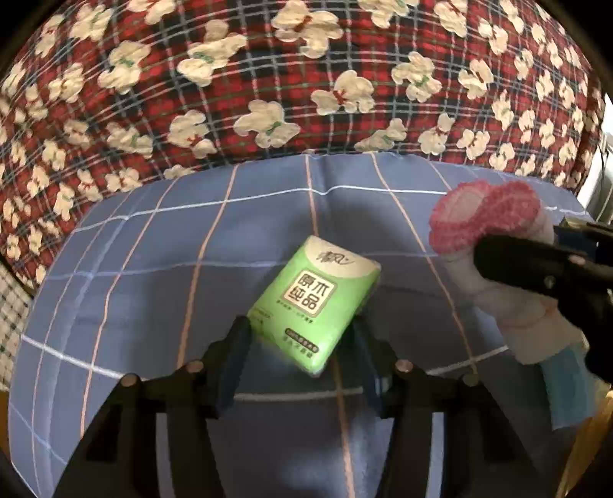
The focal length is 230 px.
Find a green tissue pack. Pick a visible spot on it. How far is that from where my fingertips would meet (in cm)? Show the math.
Where the fingertips would meet: at (299, 323), depth ≈ 13.1 cm
Green tissue pack: at (303, 313), depth ≈ 11.1 cm
Ahead = object depth - fingertip depth = 11.1 - 13.1 = -2.0 cm
Right of the fingertips ≈ 0.2 cm
Down from the fingertips ≈ -1.0 cm
Distance = sqrt(ahead^2 + right^2 + down^2) = sqrt((-2.0)^2 + 0.2^2 + (-1.0)^2) = 2.2 cm
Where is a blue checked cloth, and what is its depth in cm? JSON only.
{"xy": [154, 277], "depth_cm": 16.4}
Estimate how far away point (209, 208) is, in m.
0.223
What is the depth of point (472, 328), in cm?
12.3
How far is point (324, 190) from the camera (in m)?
0.230
